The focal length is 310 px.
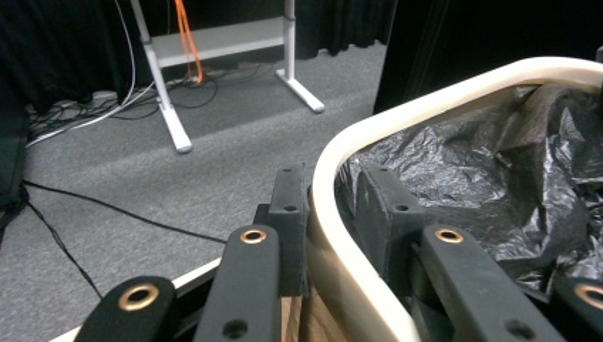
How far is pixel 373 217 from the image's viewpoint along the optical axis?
3.30 inches

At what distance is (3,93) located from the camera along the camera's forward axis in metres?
1.319

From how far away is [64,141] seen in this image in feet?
4.784

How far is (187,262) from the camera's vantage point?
1057 millimetres

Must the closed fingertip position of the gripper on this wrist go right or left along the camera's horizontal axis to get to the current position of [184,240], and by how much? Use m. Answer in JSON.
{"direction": "left", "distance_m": 0.439}

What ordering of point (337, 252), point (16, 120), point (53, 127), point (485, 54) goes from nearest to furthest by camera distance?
point (337, 252), point (485, 54), point (16, 120), point (53, 127)

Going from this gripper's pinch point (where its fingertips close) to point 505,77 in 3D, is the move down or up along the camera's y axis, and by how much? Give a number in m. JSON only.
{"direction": "up", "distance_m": 0.054}

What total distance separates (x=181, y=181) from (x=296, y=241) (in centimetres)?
134.0

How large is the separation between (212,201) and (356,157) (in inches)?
47.75

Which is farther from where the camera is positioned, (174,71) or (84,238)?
(174,71)

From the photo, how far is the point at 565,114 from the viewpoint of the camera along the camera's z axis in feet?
0.495

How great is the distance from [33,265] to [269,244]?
4.396 feet

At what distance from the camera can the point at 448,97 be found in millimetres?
139

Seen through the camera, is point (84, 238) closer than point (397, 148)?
No

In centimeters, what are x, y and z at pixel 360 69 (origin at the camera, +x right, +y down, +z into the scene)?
(39.7, -70.0, 210.4)

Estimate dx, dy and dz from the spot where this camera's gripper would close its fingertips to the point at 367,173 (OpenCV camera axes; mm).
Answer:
(10, -7, -21)

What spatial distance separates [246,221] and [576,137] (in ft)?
3.669

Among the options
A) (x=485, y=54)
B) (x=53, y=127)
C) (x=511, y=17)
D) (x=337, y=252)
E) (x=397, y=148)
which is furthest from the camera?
(x=53, y=127)

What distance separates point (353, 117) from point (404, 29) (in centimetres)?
53.2

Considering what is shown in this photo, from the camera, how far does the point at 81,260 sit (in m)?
1.046

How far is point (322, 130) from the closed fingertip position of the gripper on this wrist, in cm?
151.0

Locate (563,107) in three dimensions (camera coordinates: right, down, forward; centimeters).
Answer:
(13.1, -3.2, 15.3)

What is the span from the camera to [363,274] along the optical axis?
0.223 ft

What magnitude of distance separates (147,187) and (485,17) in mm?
1485

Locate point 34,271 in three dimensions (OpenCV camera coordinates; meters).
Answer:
(-0.882, 0.328, 1.011)

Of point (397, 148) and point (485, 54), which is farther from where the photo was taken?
point (485, 54)

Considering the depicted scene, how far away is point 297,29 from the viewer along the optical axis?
1.985 m
